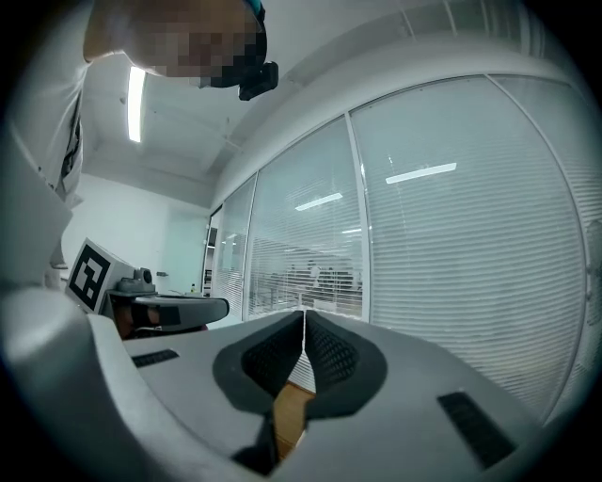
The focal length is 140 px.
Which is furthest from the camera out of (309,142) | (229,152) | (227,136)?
(229,152)

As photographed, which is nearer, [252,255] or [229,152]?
[252,255]

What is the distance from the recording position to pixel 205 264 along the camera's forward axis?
2.370 metres

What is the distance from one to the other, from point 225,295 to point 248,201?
1.059 meters

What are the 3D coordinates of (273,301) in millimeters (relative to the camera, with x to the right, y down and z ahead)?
(-213, 409, 913)

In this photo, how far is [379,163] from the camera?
0.611 meters

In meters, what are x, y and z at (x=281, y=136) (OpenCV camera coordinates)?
(-0.230, -1.057, 1.231)

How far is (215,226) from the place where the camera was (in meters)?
2.561

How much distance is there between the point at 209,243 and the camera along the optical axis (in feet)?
8.113

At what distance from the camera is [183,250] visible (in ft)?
7.167

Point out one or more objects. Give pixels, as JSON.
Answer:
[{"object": "cart", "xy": [290, 411]}]

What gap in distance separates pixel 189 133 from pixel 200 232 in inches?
72.03

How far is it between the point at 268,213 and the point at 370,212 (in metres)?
0.790

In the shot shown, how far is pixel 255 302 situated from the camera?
3.401 ft

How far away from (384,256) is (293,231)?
554 millimetres

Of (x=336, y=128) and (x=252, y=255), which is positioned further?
(x=252, y=255)

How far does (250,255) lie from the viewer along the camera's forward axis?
1.186 meters

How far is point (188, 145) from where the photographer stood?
1864 millimetres
